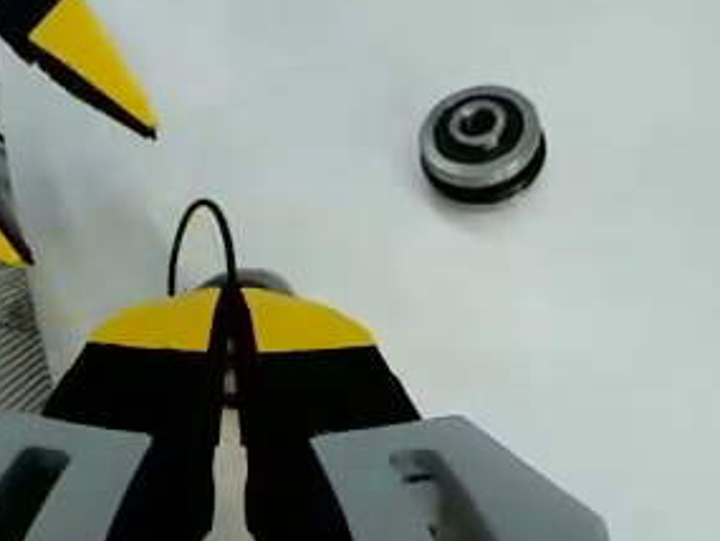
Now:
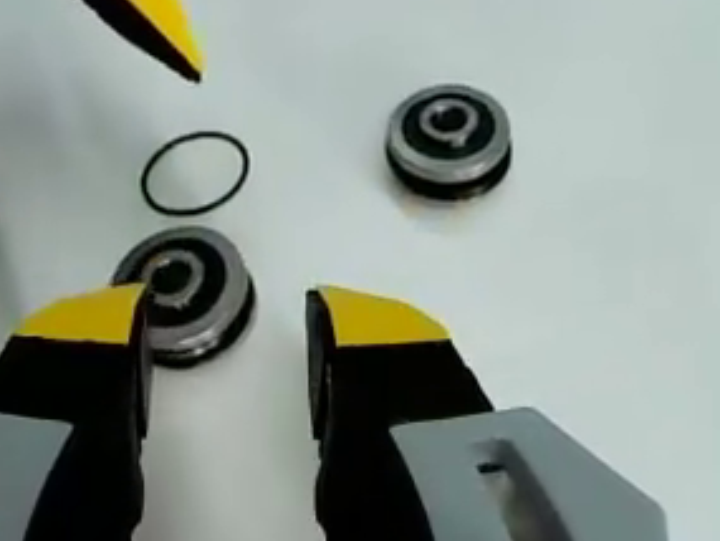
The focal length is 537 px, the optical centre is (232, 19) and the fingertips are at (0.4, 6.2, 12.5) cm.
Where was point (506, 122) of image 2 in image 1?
[535, 115]
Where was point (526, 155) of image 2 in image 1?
[560, 142]
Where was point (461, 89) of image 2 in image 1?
[485, 90]
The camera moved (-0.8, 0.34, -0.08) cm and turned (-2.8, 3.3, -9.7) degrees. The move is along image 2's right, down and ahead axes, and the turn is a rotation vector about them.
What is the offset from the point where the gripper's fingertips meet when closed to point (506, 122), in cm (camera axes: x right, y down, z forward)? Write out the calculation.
Same point in image 1: (535, 115)
Lens distortion: too large to triangulate
Estimated depth ≈ 15.1 cm
Right of the camera ≈ 8.6 cm
Down from the camera ≈ 3.2 cm
Offset = (right, down, depth) - fingertips = (8.6, 3.2, 15.1) - (0.4, 6.2, 12.5) = (8.2, -3.0, 2.6) cm
Is that point where the fingertips would close? no
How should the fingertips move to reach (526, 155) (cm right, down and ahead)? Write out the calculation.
Same point in image 1: (560, 142)
Lens distortion: too large to triangulate
Estimated depth ≈ 15.7 cm
Right of the camera ≈ 9.9 cm
Down from the camera ≈ 4.5 cm
Offset = (right, down, depth) - fingertips = (9.9, 4.5, 15.7) - (0.4, 6.2, 12.5) = (9.5, -1.7, 3.2) cm
Is that point where the fingertips would close? no
